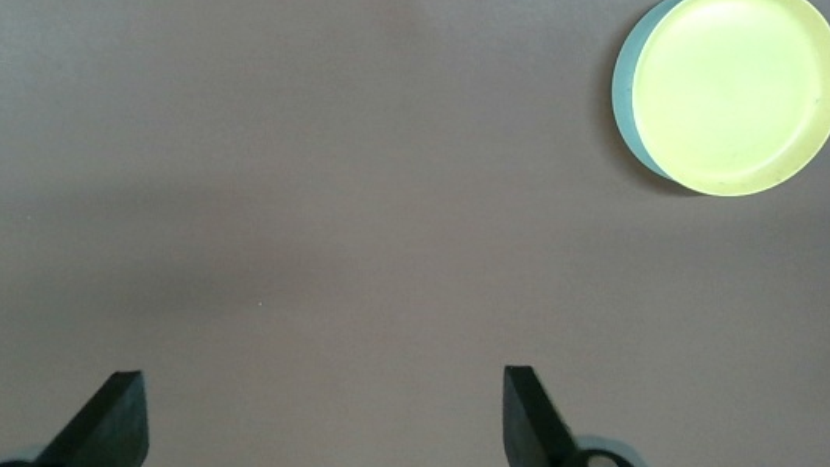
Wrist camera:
check: width of the yellow plate at x=740, y=78 < 10 cm? Return a boolean.
=> false
What's the depth of the yellow plate at x=740, y=78 in this frame?
=> approx. 53.2 cm
